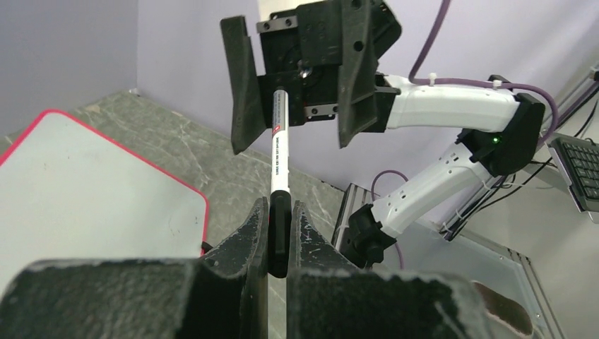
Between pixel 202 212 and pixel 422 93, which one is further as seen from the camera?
pixel 202 212

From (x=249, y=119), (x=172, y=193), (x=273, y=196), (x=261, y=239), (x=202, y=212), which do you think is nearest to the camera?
(x=261, y=239)

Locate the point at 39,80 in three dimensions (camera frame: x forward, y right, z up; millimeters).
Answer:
(632, -544, 191)

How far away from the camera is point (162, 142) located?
2.501ft

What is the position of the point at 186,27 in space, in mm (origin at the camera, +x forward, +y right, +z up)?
(786, -290, 374)

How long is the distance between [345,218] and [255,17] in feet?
1.76

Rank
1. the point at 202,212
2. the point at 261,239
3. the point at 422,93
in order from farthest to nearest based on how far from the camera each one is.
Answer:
the point at 202,212 > the point at 422,93 > the point at 261,239

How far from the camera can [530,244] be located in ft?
3.21

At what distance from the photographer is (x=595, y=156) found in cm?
60.8

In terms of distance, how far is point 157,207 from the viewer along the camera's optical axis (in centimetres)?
50.2

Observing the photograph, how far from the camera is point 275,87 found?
0.914 feet

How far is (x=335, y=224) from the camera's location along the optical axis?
745 mm

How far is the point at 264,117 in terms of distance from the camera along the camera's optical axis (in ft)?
0.94

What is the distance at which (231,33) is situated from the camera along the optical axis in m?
0.26

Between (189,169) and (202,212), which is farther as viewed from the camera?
(189,169)

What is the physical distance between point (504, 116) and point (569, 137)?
14.04 inches

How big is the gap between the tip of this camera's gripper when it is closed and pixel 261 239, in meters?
0.05

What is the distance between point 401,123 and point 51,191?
45.4 centimetres

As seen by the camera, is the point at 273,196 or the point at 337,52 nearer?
the point at 273,196

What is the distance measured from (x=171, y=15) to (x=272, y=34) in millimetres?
655

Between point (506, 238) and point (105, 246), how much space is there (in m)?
1.10

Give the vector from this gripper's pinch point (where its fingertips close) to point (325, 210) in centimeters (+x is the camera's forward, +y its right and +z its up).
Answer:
(62.5, 7.5, -8.1)

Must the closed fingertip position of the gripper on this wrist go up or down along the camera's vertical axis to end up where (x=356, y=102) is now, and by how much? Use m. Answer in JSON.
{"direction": "up", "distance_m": 0.069}

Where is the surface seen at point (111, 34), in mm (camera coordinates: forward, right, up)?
(752, -465, 342)

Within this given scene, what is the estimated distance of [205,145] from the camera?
0.81 meters

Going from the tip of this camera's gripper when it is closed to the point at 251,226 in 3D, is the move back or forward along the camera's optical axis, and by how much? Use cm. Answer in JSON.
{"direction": "back", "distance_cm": 4.3}

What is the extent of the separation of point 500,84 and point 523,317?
1.901 feet
